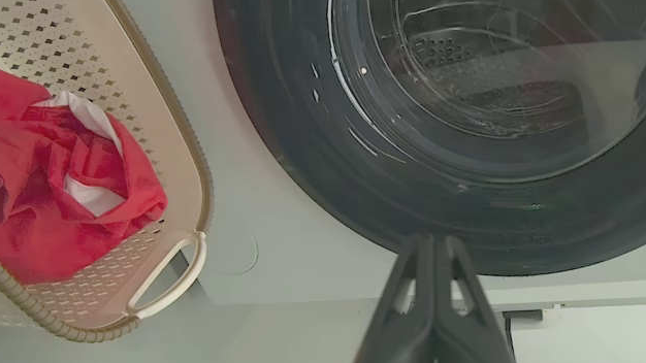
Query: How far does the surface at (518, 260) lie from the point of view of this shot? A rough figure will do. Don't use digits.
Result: Eighteen inches
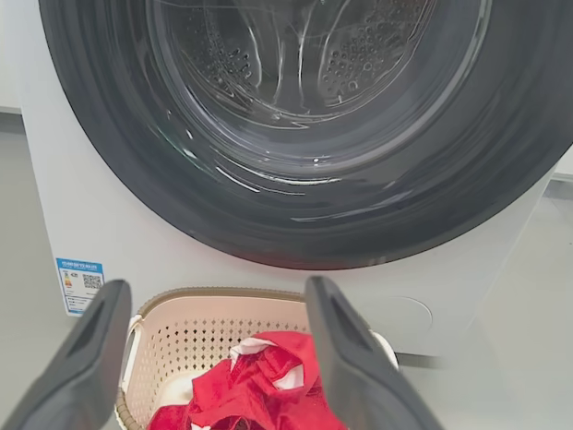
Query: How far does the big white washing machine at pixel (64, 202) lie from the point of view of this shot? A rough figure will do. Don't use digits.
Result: Twenty-two inches
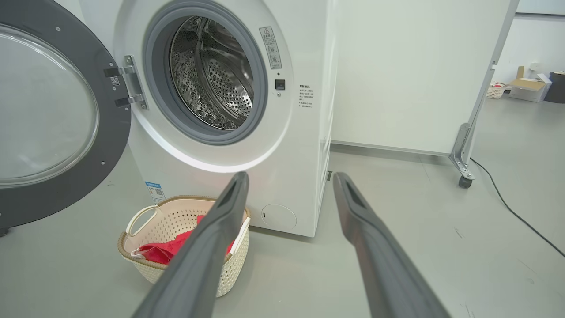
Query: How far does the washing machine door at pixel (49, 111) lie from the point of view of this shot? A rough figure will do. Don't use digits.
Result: Sixteen inches
